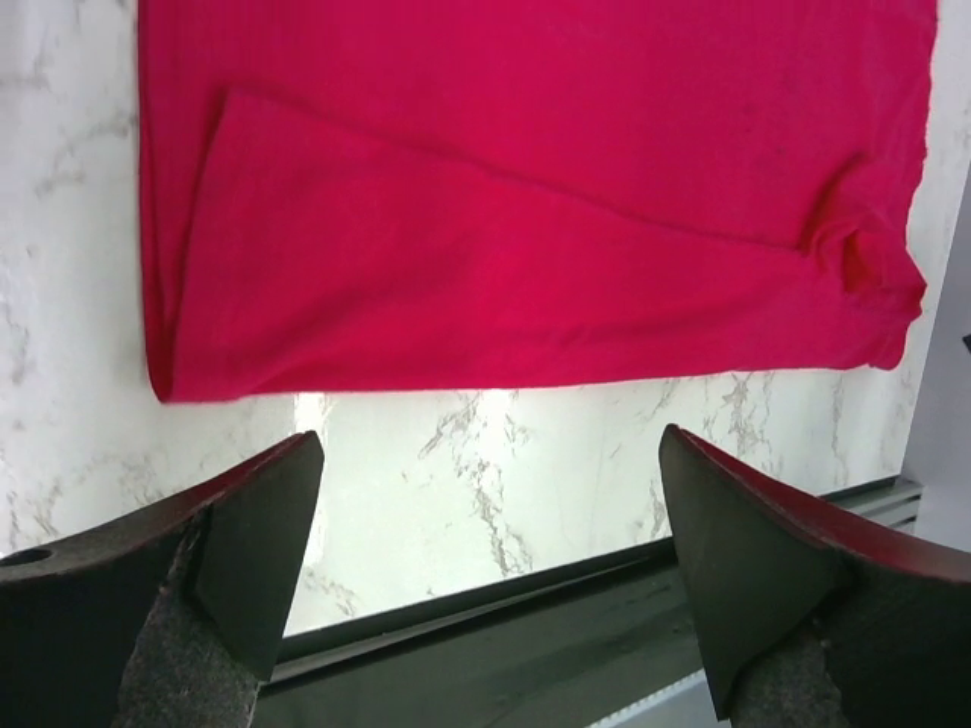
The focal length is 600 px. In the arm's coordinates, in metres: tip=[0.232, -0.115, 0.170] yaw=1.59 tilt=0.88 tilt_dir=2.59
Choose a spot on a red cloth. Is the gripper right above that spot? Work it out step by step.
Red cloth: at (402, 193)
Going straight down, the gripper lands at: (308, 360)
Offset right in the image ≈ 0.049 m
Offset up in the image ≈ 0.078 m
Image right, in the arm's axes = (cos(yaw), sin(yaw)) = (cos(1.59), sin(1.59)) = (-0.019, 1.000)
Image up, in the arm's axes = (-sin(yaw), cos(yaw)) = (-1.000, -0.019)
Move = offset right × image right + offset up × image up = 0.049 × (-0.019, 1.000) + 0.078 × (-1.000, -0.019) = (-0.079, 0.048) m
Target = tip + move = (0.232, -0.115) + (-0.079, 0.048) = (0.153, -0.067) m
Length of the move = √((-0.079)² + 0.048²) = 0.092 m
Lined up (within 0.02 m)? 0.092 ≥ 0.02, so no
